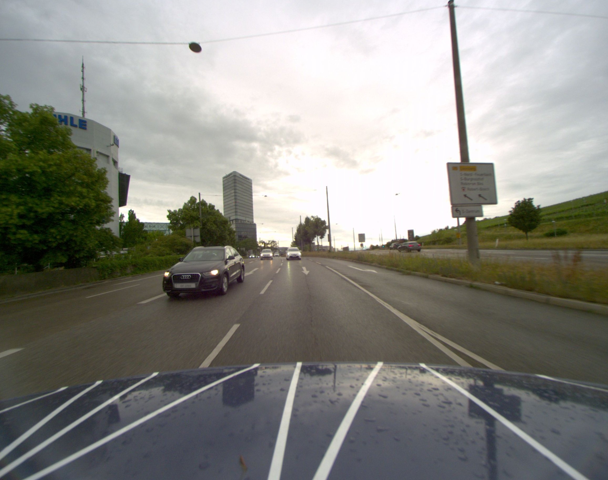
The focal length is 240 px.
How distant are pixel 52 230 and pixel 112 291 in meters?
4.25

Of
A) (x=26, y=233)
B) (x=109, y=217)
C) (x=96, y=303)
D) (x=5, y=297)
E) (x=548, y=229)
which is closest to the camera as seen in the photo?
(x=96, y=303)

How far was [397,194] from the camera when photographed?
1628 inches

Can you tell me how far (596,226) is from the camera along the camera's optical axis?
47299 millimetres

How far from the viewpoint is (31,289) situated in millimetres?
10135

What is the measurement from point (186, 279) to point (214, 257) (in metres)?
3.23

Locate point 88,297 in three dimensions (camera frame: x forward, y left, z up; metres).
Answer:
(9.32, 8.55, -2.29)

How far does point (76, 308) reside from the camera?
7.39 meters

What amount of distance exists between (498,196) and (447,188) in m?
2.29

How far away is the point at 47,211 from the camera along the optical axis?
1032cm

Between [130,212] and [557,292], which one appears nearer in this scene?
[557,292]

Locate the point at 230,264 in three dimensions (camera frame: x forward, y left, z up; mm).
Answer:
(8526, 2643, -870)

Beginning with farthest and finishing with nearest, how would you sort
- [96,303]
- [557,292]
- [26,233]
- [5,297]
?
[26,233]
[5,297]
[96,303]
[557,292]

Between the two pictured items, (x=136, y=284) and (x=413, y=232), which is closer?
(x=136, y=284)

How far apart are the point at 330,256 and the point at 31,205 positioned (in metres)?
28.4

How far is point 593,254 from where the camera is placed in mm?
16388

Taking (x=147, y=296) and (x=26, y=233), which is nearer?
(x=147, y=296)

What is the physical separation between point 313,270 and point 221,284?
884 cm

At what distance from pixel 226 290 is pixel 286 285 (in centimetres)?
277

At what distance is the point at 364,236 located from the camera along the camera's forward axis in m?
78.3

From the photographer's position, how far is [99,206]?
12.5 meters

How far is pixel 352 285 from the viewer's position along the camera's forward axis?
943 cm

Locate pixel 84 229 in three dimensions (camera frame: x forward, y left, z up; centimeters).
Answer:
(1404, 1307, 60)
